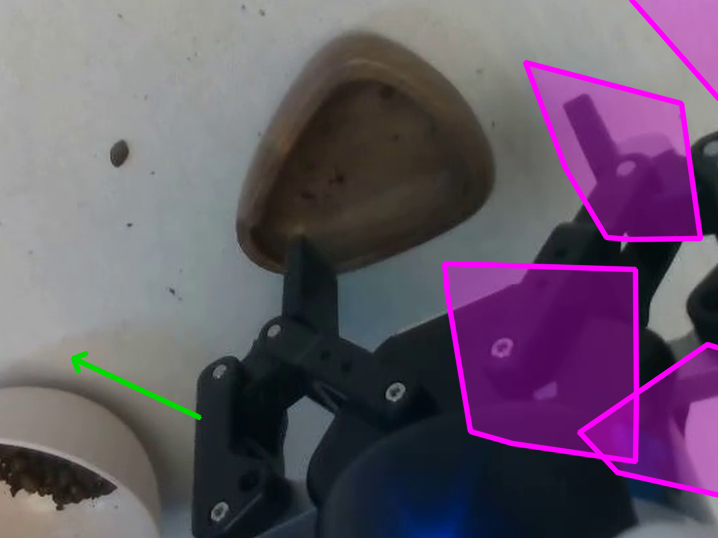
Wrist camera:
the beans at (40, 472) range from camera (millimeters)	372
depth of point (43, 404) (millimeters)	323
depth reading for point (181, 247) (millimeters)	314
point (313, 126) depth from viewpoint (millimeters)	268
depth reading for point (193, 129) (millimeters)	285
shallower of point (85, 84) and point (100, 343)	point (85, 84)
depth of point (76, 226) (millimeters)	308
